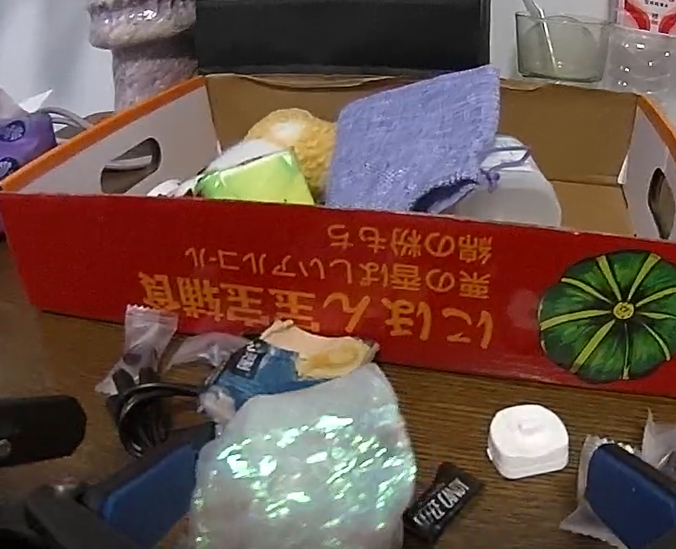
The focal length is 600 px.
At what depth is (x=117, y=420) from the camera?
219mm

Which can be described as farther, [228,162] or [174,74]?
[174,74]

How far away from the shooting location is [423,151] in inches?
10.98

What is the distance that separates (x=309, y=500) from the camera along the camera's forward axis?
11.5 cm

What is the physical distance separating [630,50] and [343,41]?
24.6 cm

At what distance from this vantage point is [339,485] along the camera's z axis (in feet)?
0.39

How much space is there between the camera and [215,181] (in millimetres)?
279

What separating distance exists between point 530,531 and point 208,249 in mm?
161

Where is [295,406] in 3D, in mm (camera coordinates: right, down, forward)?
(-10, 29, 130)

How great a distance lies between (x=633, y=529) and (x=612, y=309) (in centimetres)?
11.5

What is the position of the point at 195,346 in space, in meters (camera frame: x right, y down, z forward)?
(-0.063, 0.031, 0.258)

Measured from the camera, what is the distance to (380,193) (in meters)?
0.27

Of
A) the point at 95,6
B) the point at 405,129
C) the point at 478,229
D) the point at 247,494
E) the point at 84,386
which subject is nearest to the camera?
the point at 247,494

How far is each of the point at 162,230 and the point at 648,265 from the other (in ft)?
0.62

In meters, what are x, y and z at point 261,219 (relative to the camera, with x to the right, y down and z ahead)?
(-0.029, -0.021, 0.225)

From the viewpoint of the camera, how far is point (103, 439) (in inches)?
8.58

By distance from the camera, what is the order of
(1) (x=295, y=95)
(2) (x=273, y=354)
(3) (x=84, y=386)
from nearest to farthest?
(2) (x=273, y=354) → (3) (x=84, y=386) → (1) (x=295, y=95)

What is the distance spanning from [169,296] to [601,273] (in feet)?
0.59

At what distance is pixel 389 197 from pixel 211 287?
86 millimetres

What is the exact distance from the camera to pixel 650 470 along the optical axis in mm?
103

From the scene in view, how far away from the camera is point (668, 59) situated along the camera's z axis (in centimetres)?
44.1

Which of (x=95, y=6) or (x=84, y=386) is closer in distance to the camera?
(x=84, y=386)

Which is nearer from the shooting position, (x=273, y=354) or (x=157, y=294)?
(x=273, y=354)
